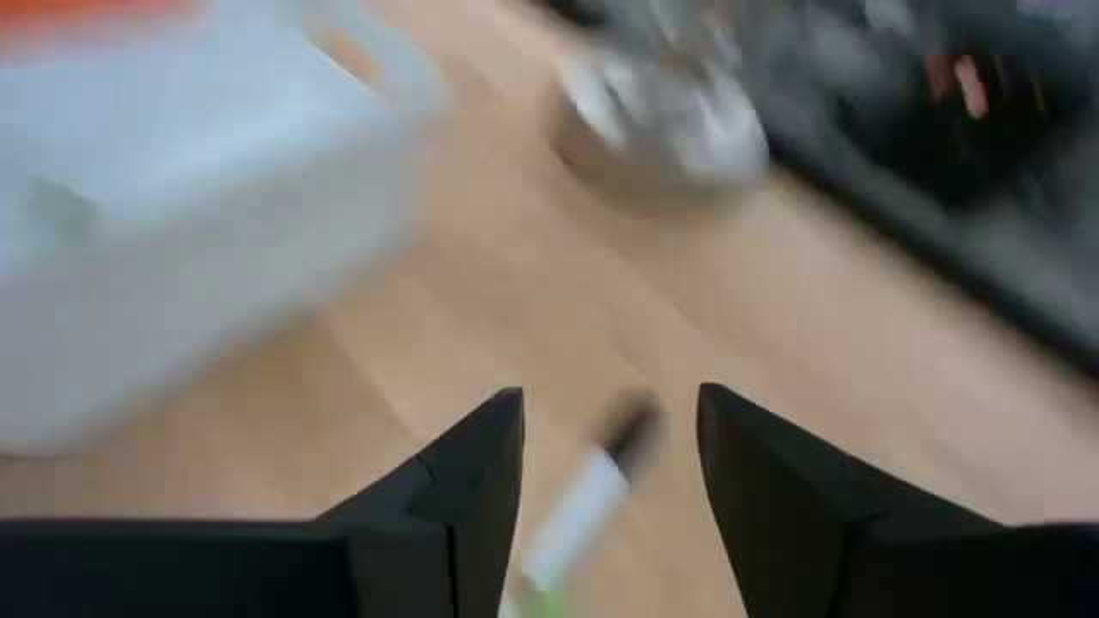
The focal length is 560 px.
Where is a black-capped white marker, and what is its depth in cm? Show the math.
Position in the image: (591, 490)
Edges: (558, 498), (607, 524)
Size in the image = √((607 − 558)² + (524 − 498)²) = 55 px
True size ≈ 2.0 cm
Distance = focal length × true size ÷ size in the image = 560 × 2.0 ÷ 55 = 20.4 cm
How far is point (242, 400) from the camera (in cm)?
21.0
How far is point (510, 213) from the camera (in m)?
0.31
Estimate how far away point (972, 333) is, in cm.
32.7
